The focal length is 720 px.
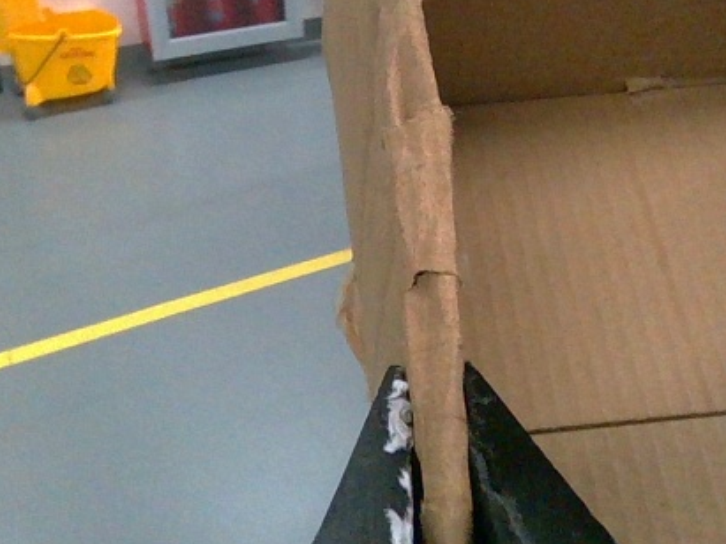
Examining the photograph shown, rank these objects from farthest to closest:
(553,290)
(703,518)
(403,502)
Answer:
(553,290) → (703,518) → (403,502)

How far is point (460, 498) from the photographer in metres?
0.078

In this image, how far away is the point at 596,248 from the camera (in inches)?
12.05

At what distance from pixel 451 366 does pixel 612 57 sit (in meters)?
0.270

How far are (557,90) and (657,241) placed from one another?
83 millimetres

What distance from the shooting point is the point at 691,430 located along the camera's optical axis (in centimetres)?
26.8

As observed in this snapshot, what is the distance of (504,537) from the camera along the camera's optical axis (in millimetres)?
72

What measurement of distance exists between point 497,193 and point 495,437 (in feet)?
0.820

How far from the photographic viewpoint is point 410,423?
0.079m

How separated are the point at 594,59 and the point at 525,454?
0.273 m

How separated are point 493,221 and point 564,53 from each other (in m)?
0.079

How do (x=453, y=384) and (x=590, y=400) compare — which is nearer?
(x=453, y=384)

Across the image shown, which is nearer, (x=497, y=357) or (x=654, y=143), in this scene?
(x=497, y=357)

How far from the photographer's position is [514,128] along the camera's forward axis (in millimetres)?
331

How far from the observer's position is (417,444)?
0.081m

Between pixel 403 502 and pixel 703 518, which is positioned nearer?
pixel 403 502

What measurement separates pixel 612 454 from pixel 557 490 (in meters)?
0.211

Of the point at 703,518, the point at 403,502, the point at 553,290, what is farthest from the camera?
the point at 553,290

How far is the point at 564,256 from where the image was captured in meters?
0.303

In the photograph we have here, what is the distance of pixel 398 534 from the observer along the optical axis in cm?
6.8

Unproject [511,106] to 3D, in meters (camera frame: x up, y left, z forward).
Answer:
(0.078, -0.070, 0.334)

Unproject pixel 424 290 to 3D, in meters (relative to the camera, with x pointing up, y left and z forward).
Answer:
(-0.002, -0.007, 0.085)

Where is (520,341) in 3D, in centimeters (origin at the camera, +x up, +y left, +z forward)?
(-2.7, -6.2, 28.4)
